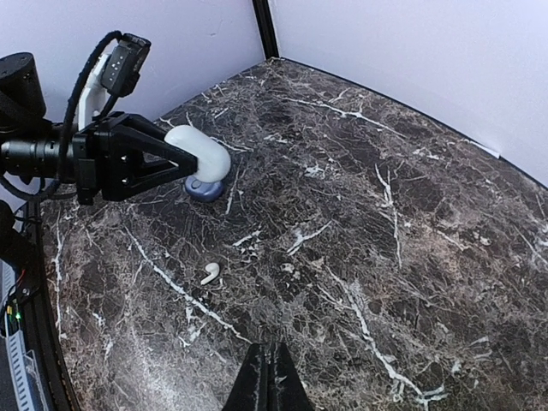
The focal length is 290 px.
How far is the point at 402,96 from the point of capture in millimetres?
521

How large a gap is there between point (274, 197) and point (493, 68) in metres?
0.405

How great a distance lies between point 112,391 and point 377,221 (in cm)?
39.4

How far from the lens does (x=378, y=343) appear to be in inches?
10.36

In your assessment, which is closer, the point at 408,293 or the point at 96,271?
the point at 408,293

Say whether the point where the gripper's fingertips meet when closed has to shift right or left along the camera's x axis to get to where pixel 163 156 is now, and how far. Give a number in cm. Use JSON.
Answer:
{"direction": "left", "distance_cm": 8.8}

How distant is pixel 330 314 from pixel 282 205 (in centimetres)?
16.4

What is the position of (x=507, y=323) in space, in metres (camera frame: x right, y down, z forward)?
(0.270, 0.131, 0.233)

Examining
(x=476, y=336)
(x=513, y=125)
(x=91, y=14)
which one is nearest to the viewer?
(x=476, y=336)

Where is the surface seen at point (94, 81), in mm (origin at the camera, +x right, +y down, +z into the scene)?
(-143, -104, 202)

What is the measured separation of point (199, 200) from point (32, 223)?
0.405m

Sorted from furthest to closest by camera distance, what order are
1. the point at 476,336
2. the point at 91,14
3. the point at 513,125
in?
the point at 91,14
the point at 513,125
the point at 476,336

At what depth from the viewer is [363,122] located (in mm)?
481

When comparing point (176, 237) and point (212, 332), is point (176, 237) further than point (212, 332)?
Yes

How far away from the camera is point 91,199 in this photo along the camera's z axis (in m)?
0.220

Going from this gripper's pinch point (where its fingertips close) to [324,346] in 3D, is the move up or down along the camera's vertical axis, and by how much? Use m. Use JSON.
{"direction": "down", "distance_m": 0.092}

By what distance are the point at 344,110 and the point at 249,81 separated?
0.261 m

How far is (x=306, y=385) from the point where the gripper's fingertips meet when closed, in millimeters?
206

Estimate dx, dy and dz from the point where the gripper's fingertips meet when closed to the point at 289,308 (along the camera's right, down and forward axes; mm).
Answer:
(26, 60, 215)

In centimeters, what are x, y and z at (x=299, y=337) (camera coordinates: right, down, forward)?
(3.5, 13.8, 28.6)

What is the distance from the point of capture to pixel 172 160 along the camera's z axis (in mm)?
243

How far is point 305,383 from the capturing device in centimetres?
25.4

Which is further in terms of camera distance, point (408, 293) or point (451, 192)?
point (451, 192)

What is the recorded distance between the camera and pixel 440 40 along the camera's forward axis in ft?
1.232

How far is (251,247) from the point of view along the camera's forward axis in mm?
369

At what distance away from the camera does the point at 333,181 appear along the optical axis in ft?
1.346

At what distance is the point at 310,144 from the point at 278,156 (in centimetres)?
5.6
